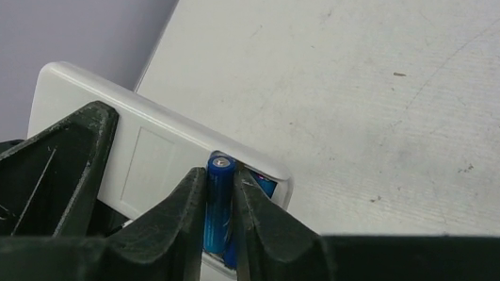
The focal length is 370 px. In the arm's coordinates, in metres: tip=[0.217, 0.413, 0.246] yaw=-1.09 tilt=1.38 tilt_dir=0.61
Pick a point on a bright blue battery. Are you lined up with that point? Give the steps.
Bright blue battery: at (220, 166)
Going straight down, the gripper lands at: (374, 254)
Error right in the picture: about 0.008 m (as if seen from straight overhead; perspective puts the point's pixel left of the landing spot)
Error up in the picture: about 0.000 m
Picture right, in the arm's axes = (cos(yaw), sin(yaw)) = (cos(-1.09), sin(-1.09)) = (0.462, -0.887)
Picture up, in the arm's axes = (-sin(yaw), cos(yaw)) = (0.887, 0.462)
Move = error right * picture right + error up * picture up = 0.008 * (0.462, -0.887) + 0.000 * (0.887, 0.462) = (0.004, -0.007) m
Goal = tip + move = (0.217, 0.413) + (0.004, -0.007) = (0.221, 0.406) m
Distance to move = sqrt(0.004^2 + (-0.007)^2) = 0.008 m
Lined up (within 0.02 m)? 0.008 < 0.02, so yes
